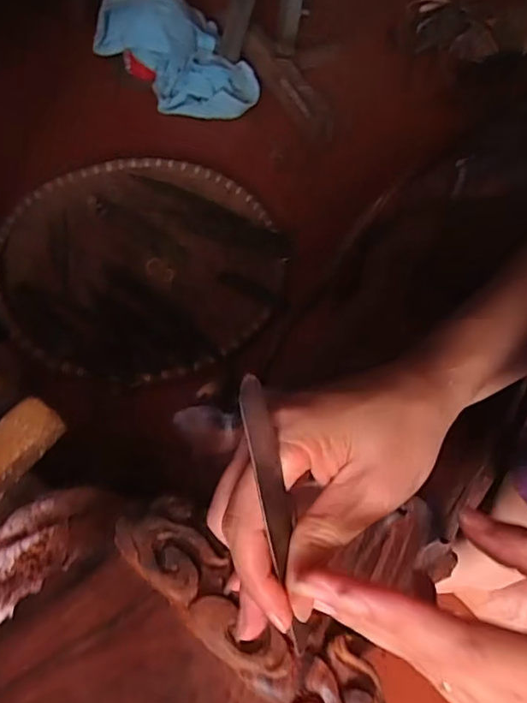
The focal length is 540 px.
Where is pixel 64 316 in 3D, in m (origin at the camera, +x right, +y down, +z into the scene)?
(-0.229, -0.040, 0.621)

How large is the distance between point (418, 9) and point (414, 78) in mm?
119

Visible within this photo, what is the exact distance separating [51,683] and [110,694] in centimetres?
2.5

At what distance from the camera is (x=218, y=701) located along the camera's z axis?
0.796 ft

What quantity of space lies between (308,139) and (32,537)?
0.664m

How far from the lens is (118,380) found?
56.1cm

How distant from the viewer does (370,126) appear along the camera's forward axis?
844mm

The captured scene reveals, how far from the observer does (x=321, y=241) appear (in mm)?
691

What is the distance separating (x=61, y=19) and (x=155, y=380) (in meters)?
0.742

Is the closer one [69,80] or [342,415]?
[342,415]

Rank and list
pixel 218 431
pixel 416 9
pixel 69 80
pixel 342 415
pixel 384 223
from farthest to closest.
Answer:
pixel 69 80
pixel 416 9
pixel 384 223
pixel 218 431
pixel 342 415

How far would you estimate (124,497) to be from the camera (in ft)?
1.339

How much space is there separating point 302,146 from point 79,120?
57.6cm

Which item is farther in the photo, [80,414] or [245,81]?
[245,81]

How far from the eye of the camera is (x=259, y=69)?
0.861 meters

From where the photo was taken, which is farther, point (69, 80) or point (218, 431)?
point (69, 80)

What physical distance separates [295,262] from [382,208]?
176 mm

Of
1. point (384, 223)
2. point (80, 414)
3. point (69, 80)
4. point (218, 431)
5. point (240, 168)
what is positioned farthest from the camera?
point (69, 80)

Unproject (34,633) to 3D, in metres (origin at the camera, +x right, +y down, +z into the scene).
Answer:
(-0.102, 0.125, 0.237)

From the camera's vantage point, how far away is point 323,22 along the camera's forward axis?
3.274ft

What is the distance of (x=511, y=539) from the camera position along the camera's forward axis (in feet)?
0.711

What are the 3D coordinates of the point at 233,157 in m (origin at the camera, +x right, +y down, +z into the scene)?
(-0.043, -0.281, 0.790)

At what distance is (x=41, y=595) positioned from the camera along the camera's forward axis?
0.246 metres
